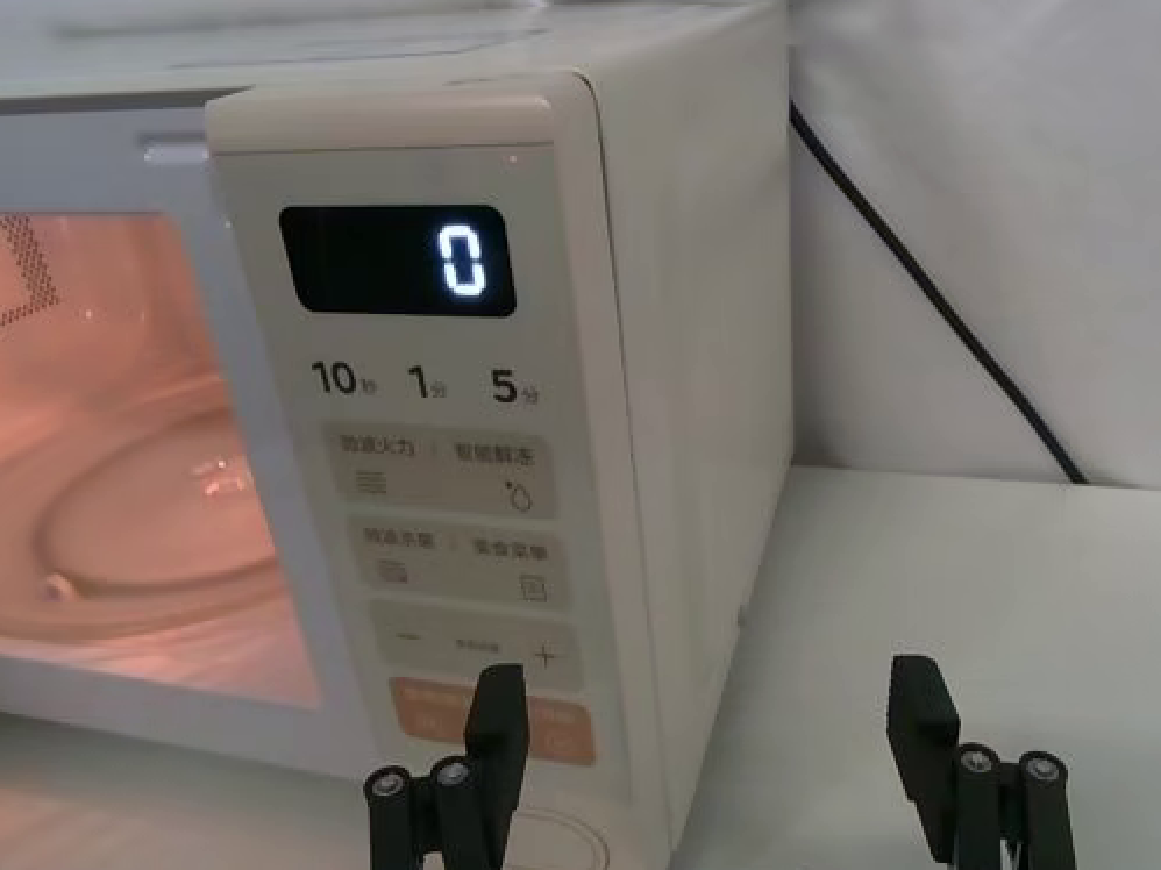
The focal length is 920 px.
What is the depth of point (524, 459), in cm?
20.4
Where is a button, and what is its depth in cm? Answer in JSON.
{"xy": [419, 636], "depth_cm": 23.7}
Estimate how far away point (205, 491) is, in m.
0.445
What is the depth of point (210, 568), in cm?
38.9
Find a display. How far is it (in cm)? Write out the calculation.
Position in the image: (436, 261)
Opposite edges: (397, 208), (397, 312)
Apparent size = 312 − 208 = 104 px
Actual size ≈ 2.3 cm
Depth = focal length × actual size / apparent size = 920 × 2.3 / 104 = 20.3 cm
